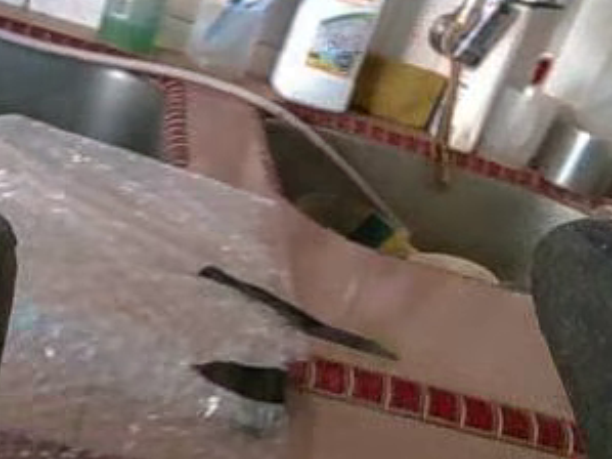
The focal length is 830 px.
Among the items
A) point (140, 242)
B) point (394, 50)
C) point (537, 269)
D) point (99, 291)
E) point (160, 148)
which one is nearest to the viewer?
point (537, 269)

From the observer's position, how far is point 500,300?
0.552 meters

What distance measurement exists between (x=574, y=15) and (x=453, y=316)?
21.30 inches

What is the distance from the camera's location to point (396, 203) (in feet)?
2.914

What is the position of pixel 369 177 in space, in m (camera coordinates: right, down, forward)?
(0.063, -0.056, 0.872)

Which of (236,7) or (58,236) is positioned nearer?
(58,236)

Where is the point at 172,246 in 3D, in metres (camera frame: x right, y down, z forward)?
(-0.069, 0.008, 0.412)

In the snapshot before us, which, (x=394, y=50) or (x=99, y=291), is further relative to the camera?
(x=394, y=50)

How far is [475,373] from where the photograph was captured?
17.60 inches

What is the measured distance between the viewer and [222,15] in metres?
0.802

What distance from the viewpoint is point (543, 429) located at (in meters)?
0.427

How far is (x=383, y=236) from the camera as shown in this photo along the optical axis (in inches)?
31.33

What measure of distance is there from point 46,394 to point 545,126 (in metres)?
0.693

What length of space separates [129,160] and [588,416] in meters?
0.417

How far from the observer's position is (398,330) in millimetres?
457

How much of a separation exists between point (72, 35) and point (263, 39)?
19.8cm

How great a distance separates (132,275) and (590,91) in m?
0.681

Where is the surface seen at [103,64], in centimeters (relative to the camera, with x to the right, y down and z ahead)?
(-20.0, -16.2, 77.7)

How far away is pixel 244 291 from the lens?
407mm

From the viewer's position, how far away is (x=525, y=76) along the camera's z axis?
883 mm

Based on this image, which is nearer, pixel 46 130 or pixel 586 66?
pixel 46 130

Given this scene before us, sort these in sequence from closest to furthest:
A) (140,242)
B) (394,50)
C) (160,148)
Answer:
1. (140,242)
2. (160,148)
3. (394,50)

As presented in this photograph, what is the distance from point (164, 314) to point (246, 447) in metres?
0.071
